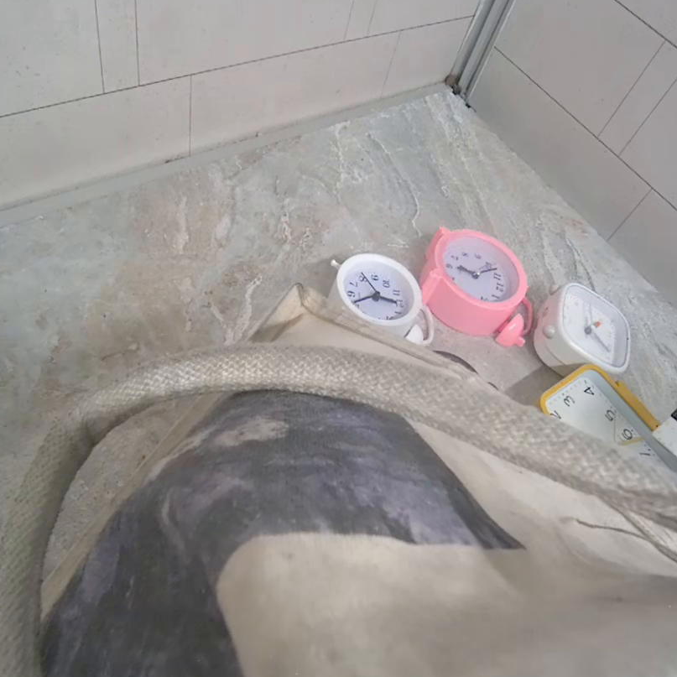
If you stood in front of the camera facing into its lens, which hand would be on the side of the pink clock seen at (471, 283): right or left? left
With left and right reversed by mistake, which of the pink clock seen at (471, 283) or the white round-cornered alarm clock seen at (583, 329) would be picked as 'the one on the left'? the white round-cornered alarm clock
